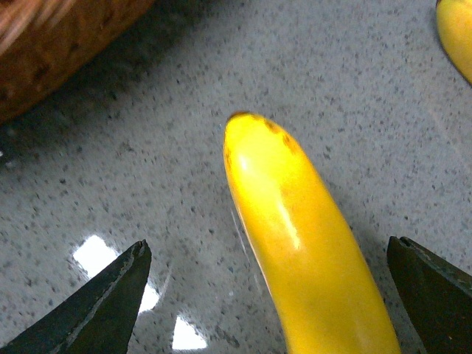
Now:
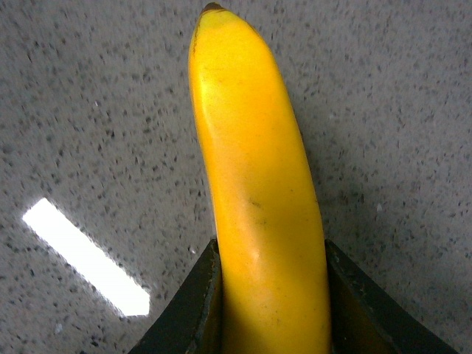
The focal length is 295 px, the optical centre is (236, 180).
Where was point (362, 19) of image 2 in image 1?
out of view
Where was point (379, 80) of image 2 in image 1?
out of view
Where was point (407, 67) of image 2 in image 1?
out of view
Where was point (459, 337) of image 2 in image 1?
out of view
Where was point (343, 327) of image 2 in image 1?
on the gripper
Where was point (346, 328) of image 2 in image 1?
on the gripper
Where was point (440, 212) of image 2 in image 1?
out of view
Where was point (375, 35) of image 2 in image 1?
out of view
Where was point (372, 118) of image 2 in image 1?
out of view
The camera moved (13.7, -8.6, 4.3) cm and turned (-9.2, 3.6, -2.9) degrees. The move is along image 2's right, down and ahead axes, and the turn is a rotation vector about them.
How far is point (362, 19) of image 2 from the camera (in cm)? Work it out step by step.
Same point in image 1: out of view, so can't triangulate
Depth by eye: about 14.4 cm
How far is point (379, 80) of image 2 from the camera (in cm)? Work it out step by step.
Same point in image 1: out of view, so can't triangulate
Depth by eye: about 14.0 cm
